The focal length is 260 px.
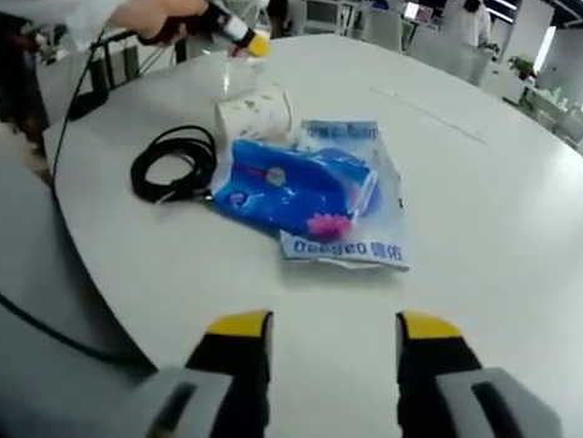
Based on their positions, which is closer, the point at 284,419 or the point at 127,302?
the point at 284,419

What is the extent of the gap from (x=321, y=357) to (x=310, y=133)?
0.26 m

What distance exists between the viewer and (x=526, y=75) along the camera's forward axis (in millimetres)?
1725

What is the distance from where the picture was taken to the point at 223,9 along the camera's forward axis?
23.5cm

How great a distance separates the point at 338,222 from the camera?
20.8cm

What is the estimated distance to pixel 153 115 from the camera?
36.0 cm

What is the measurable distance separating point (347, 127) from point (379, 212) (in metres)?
0.14

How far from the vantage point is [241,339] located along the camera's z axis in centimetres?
9.0

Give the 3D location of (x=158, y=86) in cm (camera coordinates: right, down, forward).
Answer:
(-28.7, -26.2, 44.1)

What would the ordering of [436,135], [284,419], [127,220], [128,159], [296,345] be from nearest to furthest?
[284,419], [296,345], [127,220], [128,159], [436,135]

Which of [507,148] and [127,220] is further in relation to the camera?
[507,148]

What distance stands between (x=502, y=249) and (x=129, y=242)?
0.39 metres

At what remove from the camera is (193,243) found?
0.22 metres

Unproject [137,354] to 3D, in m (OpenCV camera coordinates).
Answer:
(-0.115, 0.098, 0.148)

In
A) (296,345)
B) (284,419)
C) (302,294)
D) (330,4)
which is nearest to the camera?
(284,419)

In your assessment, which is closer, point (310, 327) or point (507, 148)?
point (310, 327)

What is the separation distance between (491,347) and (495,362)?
0.01 meters

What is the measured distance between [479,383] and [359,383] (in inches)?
4.67

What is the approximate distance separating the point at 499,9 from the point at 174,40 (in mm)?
5715

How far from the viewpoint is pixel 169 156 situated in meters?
0.29

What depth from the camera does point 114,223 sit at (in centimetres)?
22.0

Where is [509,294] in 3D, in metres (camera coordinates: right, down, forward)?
(0.215, 0.083, 0.189)

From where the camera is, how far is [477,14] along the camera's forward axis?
1.33 metres
